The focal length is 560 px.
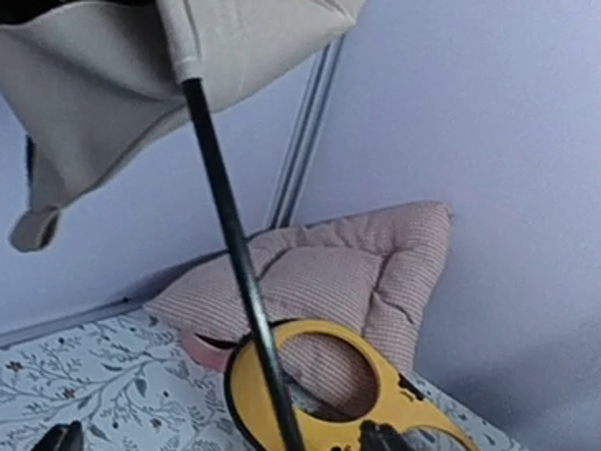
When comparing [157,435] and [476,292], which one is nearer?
[157,435]

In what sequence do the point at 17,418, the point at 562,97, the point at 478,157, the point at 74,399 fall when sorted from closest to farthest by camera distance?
the point at 17,418 → the point at 74,399 → the point at 562,97 → the point at 478,157

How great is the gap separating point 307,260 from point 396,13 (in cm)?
39.5

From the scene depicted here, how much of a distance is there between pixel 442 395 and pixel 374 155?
0.386 metres

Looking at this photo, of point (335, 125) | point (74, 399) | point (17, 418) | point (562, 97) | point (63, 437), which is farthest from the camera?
point (335, 125)

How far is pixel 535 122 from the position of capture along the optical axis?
0.715m

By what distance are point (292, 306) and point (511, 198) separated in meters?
0.340

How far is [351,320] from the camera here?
73.0cm

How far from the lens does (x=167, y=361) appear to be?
2.296 feet

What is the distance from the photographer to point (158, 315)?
680 millimetres

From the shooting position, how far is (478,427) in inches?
29.85

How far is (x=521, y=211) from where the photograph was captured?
0.752 meters

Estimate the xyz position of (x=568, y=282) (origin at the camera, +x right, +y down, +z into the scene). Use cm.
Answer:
(37.4, 8.4, 72.3)

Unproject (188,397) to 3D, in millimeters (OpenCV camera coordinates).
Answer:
(-131, 211, 653)

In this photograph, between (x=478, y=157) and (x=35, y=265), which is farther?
(x=478, y=157)

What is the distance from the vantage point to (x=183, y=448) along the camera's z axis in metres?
0.582

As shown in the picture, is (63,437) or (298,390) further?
(298,390)

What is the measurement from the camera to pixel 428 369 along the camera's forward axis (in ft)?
2.905

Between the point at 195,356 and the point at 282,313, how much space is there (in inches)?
5.01

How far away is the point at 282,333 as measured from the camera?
0.641m

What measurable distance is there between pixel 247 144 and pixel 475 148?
34.0cm

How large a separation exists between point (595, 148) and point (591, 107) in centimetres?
5.3

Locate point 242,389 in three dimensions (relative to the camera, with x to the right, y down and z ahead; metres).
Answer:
(-0.060, 0.180, 0.597)
